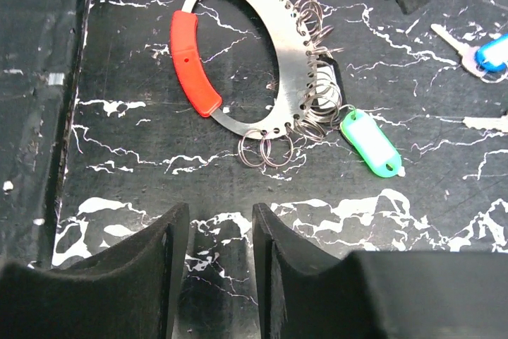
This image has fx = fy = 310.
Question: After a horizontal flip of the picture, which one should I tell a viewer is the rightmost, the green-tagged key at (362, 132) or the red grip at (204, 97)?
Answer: The red grip.

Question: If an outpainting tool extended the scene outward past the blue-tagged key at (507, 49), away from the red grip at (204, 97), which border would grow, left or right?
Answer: Right.

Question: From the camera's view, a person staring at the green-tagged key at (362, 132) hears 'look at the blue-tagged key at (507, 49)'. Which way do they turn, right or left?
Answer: Right.

